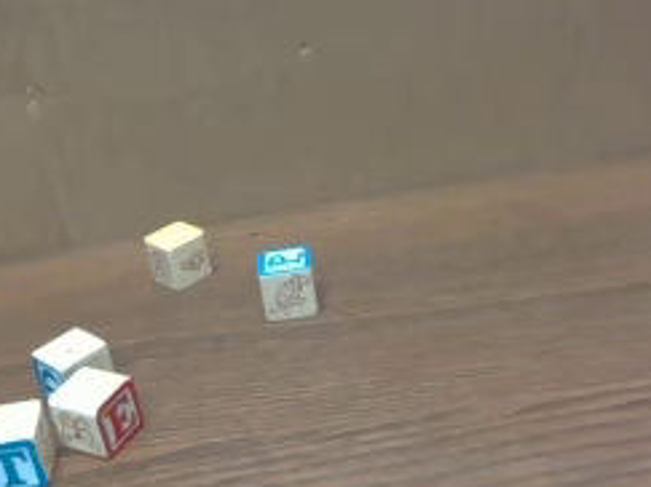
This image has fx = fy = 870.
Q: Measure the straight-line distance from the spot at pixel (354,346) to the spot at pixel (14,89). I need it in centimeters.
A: Approx. 30.7 centimeters.
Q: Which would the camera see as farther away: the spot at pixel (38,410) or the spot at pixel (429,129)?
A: The spot at pixel (429,129).
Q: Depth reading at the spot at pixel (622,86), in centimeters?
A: Approx. 62.0 centimeters.
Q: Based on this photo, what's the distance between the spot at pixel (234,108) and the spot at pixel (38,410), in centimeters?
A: Approx. 28.1 centimeters.
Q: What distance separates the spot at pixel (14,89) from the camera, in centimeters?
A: Approx. 58.4 centimeters.
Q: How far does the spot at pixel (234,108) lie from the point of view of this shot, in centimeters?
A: Approx. 60.3 centimeters.
